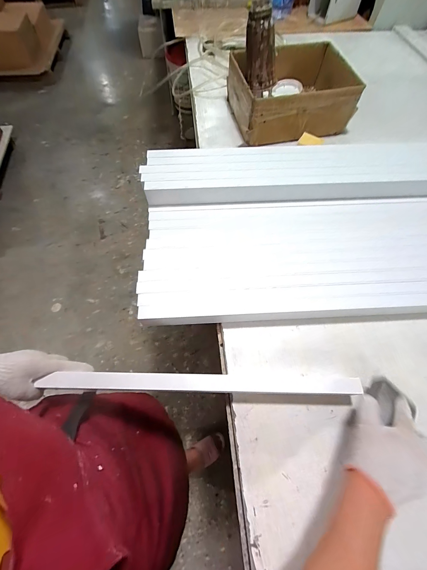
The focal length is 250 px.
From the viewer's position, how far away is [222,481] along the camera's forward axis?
1.062 meters

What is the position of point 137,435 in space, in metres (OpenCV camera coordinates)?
(-0.160, 0.317, 0.524)

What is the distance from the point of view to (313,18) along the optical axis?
3.530ft

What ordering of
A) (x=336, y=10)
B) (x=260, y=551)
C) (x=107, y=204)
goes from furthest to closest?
(x=107, y=204), (x=336, y=10), (x=260, y=551)

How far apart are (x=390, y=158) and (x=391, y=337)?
1.399 feet

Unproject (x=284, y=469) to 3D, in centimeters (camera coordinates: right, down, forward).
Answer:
(11.3, 29.5, 40.0)

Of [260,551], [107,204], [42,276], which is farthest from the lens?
[107,204]

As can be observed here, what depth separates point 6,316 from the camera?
4.723ft

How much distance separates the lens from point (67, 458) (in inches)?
8.48

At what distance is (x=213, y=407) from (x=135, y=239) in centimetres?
113.9

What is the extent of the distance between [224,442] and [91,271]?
1205mm

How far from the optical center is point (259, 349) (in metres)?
0.486

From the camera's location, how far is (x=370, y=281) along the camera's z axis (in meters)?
0.495

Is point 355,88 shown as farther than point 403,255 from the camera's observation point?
Yes

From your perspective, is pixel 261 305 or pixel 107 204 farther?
pixel 107 204

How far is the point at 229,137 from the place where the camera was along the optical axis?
75.8 centimetres

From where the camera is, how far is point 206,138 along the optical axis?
2.449 ft

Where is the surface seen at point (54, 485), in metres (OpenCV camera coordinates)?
(-0.119, 0.150, 0.187)

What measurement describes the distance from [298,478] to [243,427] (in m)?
0.110

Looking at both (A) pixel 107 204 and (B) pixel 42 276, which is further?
(A) pixel 107 204

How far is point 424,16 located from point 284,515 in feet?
6.067

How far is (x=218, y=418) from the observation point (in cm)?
117.3

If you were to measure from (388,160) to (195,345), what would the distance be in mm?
1103
